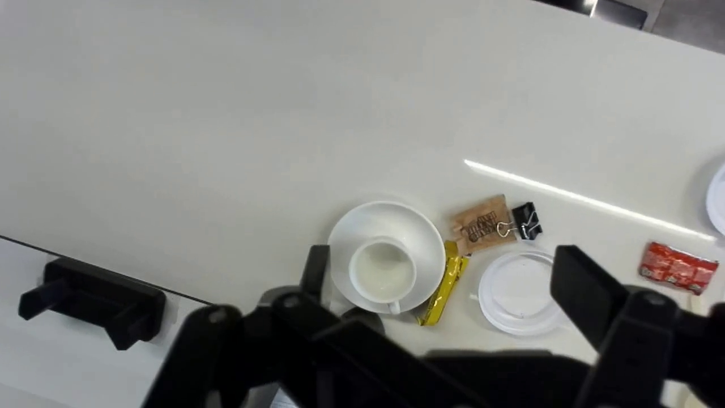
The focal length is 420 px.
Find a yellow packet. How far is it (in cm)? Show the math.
Pixel: (456, 262)
Opposite edges: (430, 325), (457, 249)
Size in pixels = sqrt((457 - 430)^2 + (325 - 249)^2) = 81 px
True size ≈ 8.3 cm
Distance from the camera = focal length * true size / size in pixels = 420 * 8.3 / 81 = 43.0 cm
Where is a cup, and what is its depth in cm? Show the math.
Pixel: (383, 273)
Opposite edges: (352, 255), (413, 286)
Size in pixels = sqrt((413 - 352)^2 + (286 - 255)^2) = 68 px
True size ≈ 7.2 cm
Distance from the camera = focal length * true size / size in pixels = 420 * 7.2 / 68 = 44.5 cm
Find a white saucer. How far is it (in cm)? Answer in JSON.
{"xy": [388, 219], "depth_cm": 42.0}
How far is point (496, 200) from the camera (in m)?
0.410
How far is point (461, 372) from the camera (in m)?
0.087
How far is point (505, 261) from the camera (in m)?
0.422
